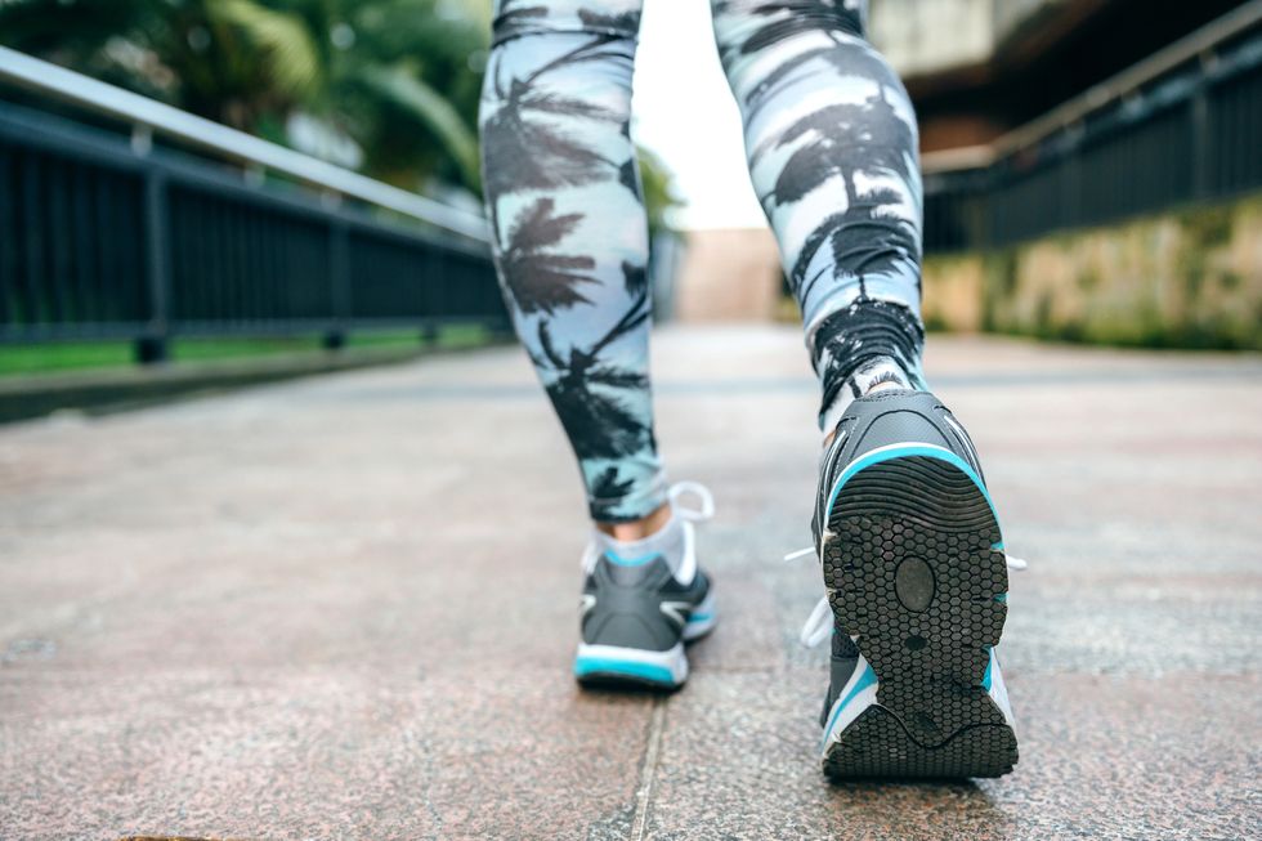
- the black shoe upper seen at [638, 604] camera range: 123 cm.
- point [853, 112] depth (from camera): 117 cm.
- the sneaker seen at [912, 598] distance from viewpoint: 96 cm.
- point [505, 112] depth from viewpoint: 123 cm.
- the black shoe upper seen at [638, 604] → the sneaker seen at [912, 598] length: 32 cm.
